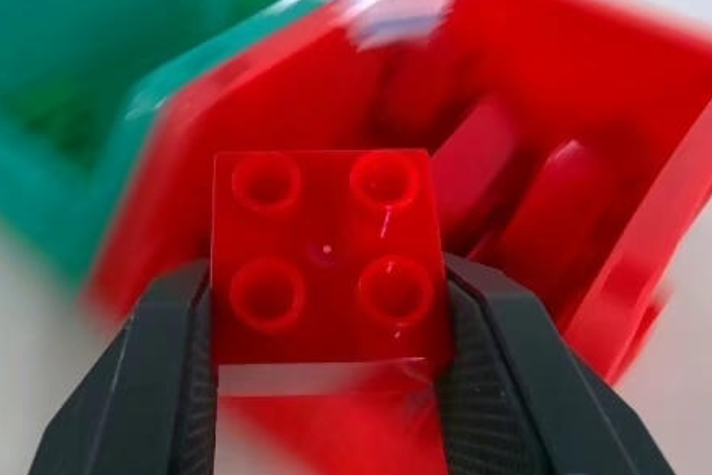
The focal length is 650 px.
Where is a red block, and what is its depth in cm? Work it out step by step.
Pixel: (327, 278)
Endpoints: (326, 152), (333, 390)
Apparent size = √((333 - 326)² + (390 - 152)²) = 238 px
Physical size ≈ 3.4 cm
Distance = focal length · physical size / apparent size = 650 · 3.4 / 238 = 9.3 cm
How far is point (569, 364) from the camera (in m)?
0.07
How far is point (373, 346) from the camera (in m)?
0.08
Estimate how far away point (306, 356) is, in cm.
8.4
